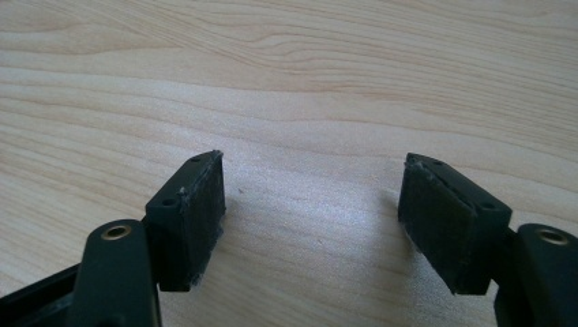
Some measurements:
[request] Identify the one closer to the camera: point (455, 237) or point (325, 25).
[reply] point (455, 237)
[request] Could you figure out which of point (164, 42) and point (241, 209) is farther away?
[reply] point (164, 42)
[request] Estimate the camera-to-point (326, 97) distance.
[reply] 134mm
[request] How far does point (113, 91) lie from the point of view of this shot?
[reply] 133mm
